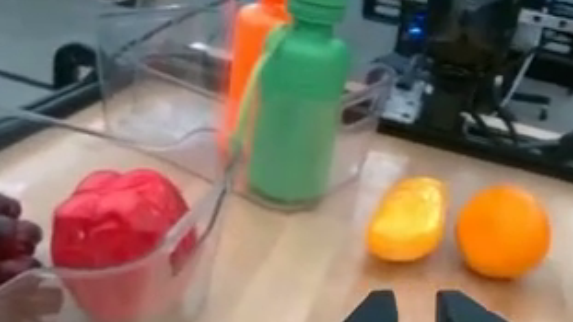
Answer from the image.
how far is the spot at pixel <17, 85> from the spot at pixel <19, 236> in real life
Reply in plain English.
approx 2.756 meters

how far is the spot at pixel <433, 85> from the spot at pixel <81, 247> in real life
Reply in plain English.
approx 0.492 meters

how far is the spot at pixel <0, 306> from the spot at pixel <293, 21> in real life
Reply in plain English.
approx 0.309 meters

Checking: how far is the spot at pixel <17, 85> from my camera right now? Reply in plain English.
Roughly 2.864 meters.

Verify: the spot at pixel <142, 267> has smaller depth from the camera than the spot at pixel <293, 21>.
yes

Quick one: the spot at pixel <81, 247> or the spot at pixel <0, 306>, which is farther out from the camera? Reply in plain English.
The spot at pixel <81, 247> is the more distant one.

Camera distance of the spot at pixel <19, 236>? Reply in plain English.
Maybe 0.342 meters.

